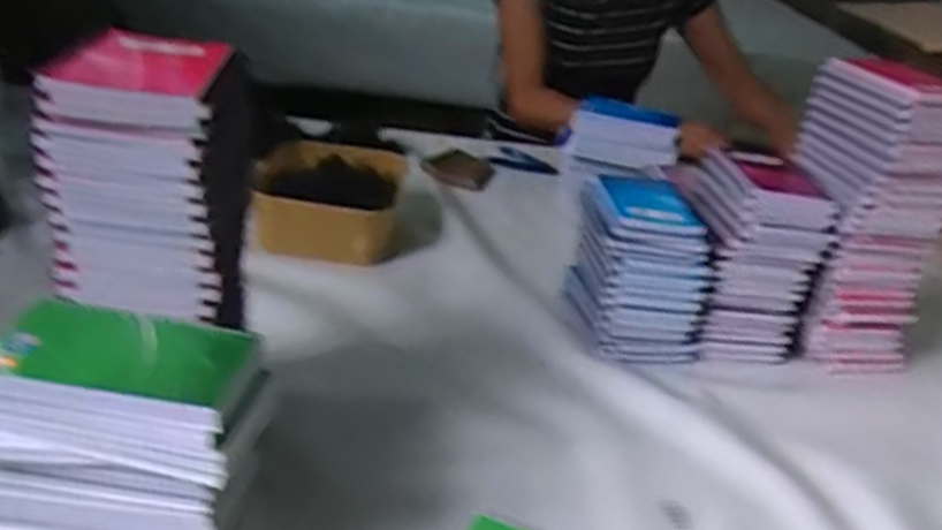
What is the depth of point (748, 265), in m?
0.800
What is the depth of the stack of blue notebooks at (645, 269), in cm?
84.7
